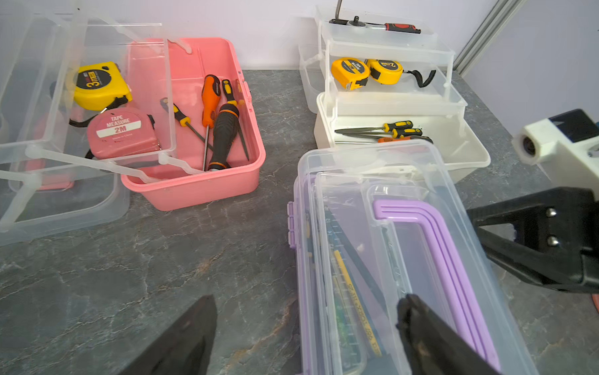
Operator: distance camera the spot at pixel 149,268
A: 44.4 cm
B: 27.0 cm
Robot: B
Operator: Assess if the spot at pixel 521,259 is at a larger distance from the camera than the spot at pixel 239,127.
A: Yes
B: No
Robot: B
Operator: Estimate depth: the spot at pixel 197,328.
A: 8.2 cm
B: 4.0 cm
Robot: A
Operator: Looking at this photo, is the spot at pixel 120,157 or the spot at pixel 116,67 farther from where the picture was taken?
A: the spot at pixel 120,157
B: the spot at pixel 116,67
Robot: B
